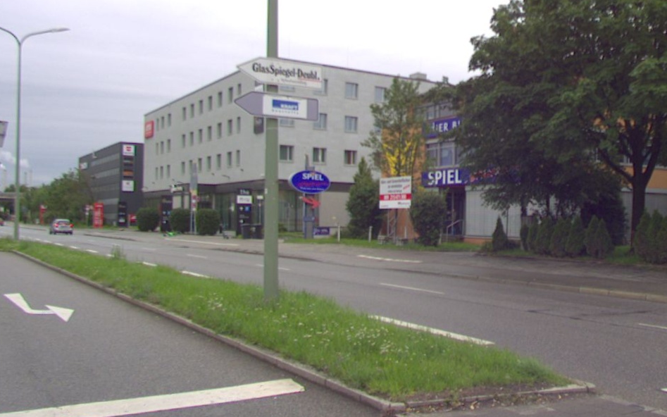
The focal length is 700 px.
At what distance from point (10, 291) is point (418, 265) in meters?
13.7

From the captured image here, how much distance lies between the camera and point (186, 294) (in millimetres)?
11559

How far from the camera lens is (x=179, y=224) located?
7000 cm

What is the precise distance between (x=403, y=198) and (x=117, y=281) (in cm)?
2106

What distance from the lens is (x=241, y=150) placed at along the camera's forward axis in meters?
69.1

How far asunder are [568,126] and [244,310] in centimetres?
1386

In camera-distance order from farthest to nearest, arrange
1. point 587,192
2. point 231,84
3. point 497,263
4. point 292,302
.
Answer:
point 231,84
point 587,192
point 497,263
point 292,302

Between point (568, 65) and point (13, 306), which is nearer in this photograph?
point (13, 306)

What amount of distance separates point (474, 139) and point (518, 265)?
5.84 metres

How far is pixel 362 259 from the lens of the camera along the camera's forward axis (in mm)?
30248

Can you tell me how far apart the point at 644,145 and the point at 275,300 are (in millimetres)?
16290

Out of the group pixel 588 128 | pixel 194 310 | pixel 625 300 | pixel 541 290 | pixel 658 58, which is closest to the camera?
pixel 194 310

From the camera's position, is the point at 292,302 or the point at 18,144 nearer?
the point at 292,302

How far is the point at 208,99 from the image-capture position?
3080 inches

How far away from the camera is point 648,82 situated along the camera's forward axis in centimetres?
1725

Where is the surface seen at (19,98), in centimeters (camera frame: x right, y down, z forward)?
(-1461, -511, 3643)

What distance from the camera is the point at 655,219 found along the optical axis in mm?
20157

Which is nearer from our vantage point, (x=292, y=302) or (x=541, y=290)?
(x=292, y=302)

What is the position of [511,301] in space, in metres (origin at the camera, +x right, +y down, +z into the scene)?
(3.71, 1.89, 14.20)

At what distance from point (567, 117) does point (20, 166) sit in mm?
27298

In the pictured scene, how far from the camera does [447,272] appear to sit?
21.9 m

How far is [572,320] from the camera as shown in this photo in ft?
36.1

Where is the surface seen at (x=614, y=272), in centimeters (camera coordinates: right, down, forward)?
(845, 189, 2015)
